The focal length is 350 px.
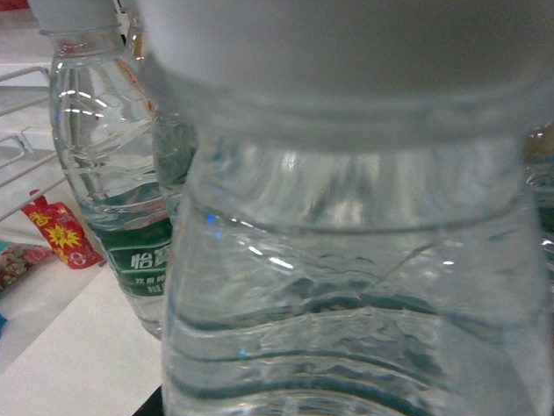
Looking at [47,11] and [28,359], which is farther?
[28,359]

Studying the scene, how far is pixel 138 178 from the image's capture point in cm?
16.9

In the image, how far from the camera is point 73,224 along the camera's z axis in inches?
24.85

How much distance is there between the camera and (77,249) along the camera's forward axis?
65.9 cm

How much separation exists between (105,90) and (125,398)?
19.6 centimetres

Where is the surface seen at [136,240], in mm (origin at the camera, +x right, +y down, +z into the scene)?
(-75, 18, 188)

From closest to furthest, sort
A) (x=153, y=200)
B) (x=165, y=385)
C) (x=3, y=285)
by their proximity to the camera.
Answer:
1. (x=165, y=385)
2. (x=153, y=200)
3. (x=3, y=285)

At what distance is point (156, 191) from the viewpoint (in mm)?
177

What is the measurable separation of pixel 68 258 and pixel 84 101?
62.6 cm

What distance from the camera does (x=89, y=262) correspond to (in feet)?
2.233

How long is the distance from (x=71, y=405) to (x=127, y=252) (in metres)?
0.128

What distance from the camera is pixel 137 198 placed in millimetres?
175

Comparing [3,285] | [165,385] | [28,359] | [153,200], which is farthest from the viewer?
[3,285]

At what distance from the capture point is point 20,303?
0.632 m

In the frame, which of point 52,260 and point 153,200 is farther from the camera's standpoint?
point 52,260

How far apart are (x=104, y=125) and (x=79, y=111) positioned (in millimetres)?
12

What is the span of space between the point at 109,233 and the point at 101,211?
0.014m

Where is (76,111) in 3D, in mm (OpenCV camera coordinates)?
(-85, -41, 151)

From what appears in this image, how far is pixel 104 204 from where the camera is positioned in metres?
0.174

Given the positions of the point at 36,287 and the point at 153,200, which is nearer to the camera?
the point at 153,200

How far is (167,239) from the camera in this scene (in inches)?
7.63

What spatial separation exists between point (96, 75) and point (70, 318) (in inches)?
9.11

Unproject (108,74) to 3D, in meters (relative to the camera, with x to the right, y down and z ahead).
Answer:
(-0.070, -0.056, 0.148)
